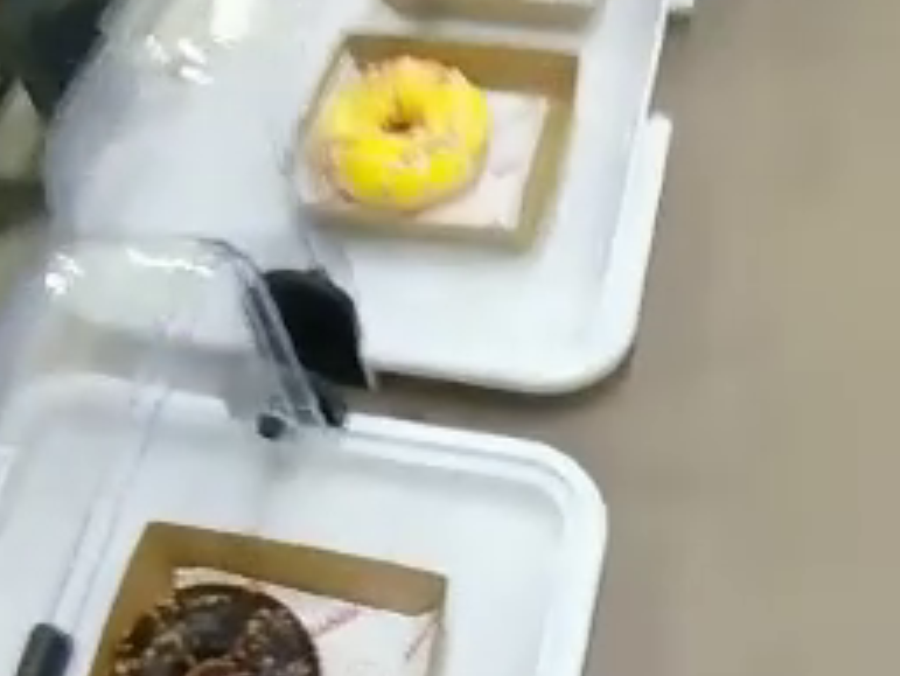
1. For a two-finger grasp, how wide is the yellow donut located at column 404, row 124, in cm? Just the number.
8.9
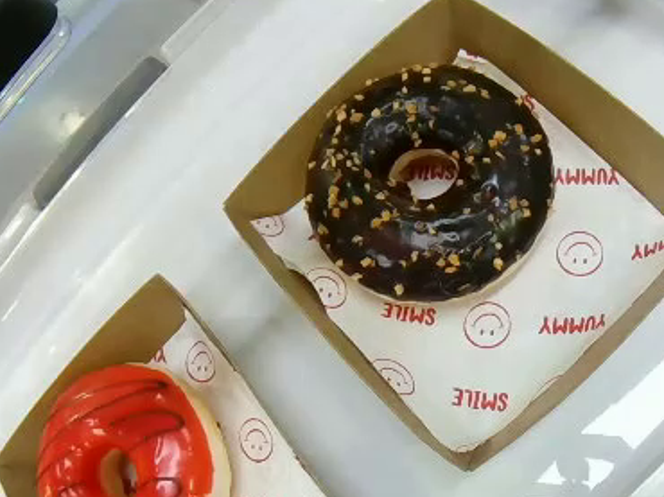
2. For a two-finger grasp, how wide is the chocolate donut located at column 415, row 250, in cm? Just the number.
8.6
